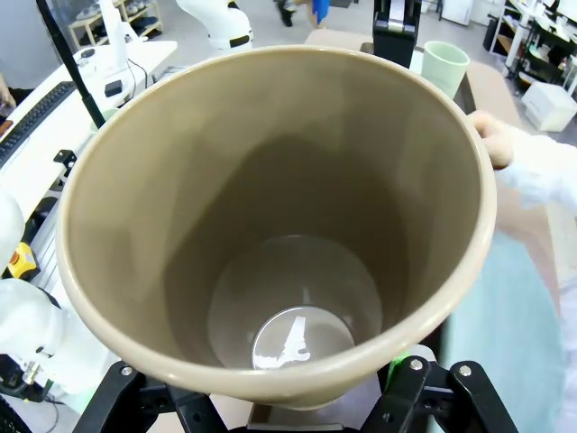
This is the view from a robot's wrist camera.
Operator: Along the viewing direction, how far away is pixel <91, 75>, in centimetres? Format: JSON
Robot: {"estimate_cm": 95.0}
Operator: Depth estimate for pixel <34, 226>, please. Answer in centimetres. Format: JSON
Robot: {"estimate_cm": 66.9}
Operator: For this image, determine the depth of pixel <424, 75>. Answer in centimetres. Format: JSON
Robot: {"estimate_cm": 52.1}
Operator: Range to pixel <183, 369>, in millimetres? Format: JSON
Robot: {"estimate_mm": 50}
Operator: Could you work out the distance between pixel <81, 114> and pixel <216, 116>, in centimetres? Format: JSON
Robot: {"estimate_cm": 99.3}
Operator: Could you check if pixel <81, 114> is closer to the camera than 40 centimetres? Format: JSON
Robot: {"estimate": false}
